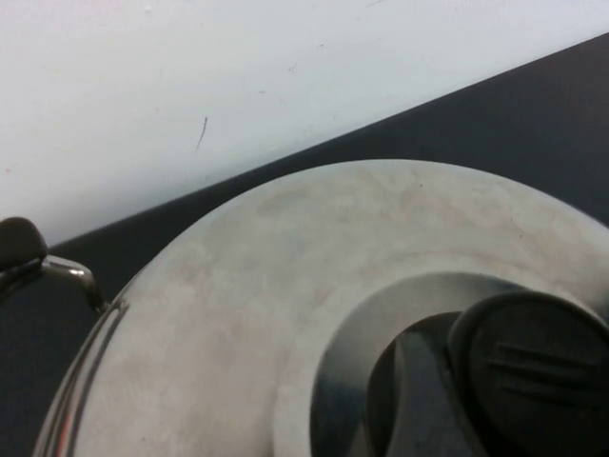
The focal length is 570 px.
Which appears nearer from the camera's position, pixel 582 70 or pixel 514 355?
pixel 514 355

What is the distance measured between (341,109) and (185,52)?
0.14 m

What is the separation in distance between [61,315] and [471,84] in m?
0.37

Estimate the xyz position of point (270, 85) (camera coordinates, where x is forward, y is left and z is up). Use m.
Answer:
(0.378, 0.020, 0.099)

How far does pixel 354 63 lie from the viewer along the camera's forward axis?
40.1 cm

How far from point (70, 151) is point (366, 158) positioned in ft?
0.67

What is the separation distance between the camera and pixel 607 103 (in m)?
0.48

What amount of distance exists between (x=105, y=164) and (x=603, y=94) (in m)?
0.40

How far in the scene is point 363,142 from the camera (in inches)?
17.31

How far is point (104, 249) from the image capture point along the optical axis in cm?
37.6

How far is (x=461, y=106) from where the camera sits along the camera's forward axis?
1.536 feet

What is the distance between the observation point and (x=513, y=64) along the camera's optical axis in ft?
1.64

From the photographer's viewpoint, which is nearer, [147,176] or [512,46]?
[147,176]

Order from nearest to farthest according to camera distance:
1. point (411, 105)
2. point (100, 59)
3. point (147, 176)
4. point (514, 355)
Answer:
point (514, 355), point (100, 59), point (147, 176), point (411, 105)

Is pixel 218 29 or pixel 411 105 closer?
pixel 218 29

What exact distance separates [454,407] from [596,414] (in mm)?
31

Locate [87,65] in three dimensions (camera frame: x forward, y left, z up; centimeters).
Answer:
(30.5, 11.3, 9.0)

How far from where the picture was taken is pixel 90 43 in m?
0.30

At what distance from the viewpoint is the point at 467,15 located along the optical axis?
0.42 metres

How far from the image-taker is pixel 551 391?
9.9 cm

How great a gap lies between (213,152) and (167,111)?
51 millimetres

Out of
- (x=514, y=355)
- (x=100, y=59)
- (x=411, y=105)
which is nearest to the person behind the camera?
(x=514, y=355)

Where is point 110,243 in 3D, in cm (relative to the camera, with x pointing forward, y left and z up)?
(37.9, 12.5, -0.5)
